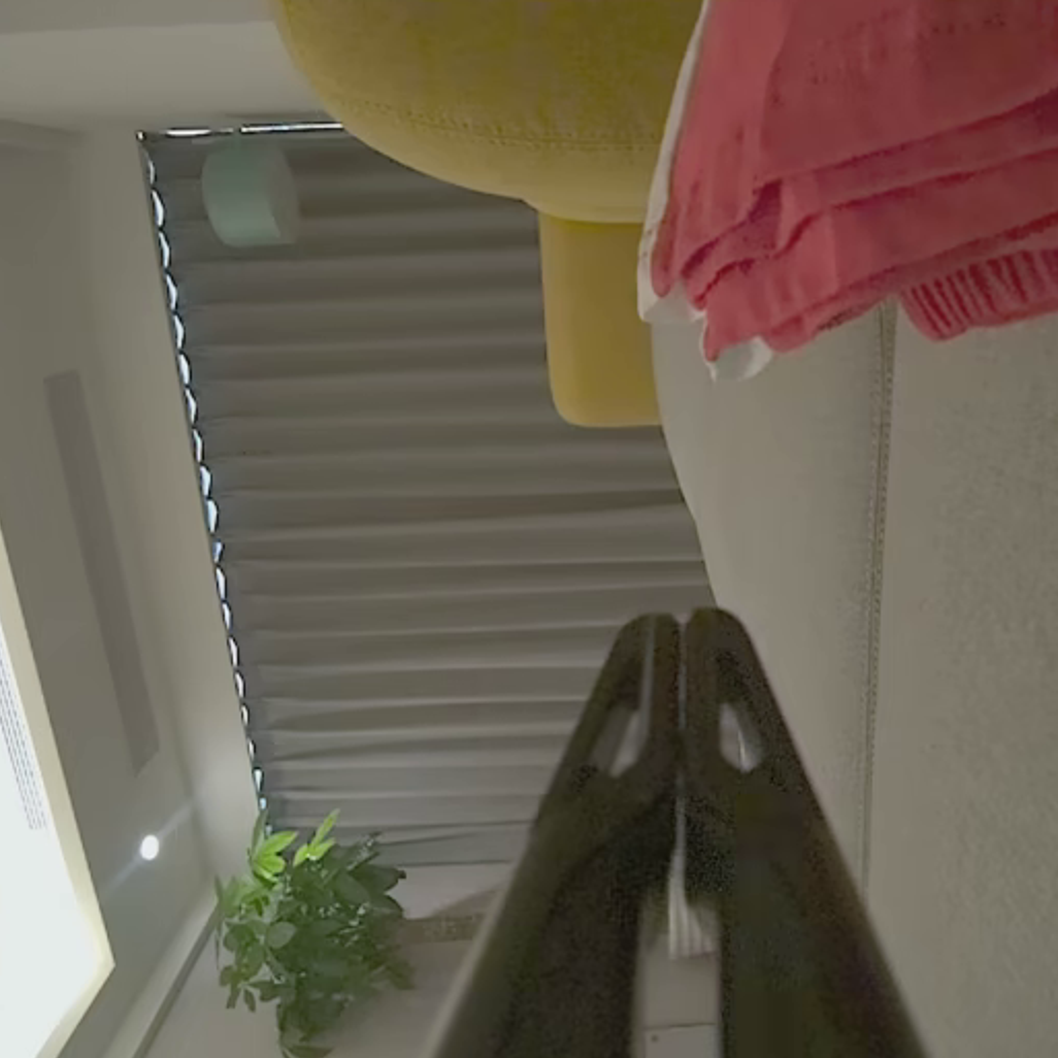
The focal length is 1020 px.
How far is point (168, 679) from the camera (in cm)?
418.0
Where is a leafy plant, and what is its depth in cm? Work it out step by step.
Pixel: (308, 906)
Edge pixels: (224, 994), (385, 864)
Size in the image = √((385 - 224)² + (994 - 864)²) = 207 px
Actual size ≈ 73.2 cm
Distance = focal length × actual size / size in the image = 1020 × 73.2 / 207 = 360.7 cm
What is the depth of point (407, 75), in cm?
50.3
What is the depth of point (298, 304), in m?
3.771
